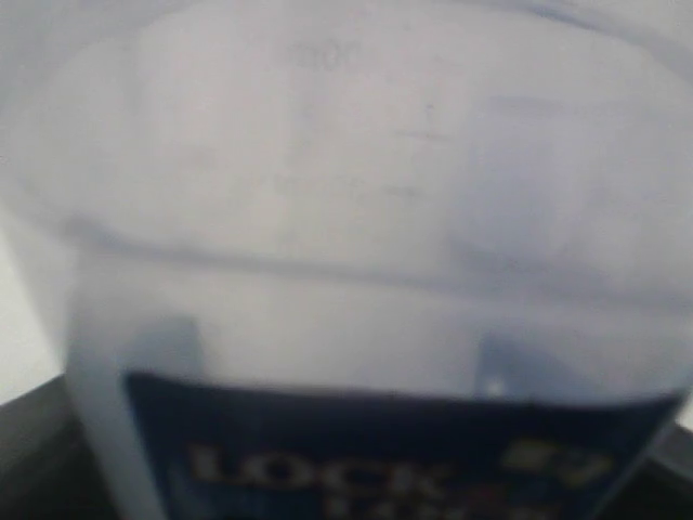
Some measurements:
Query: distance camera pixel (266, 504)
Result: Around 4.9 cm.
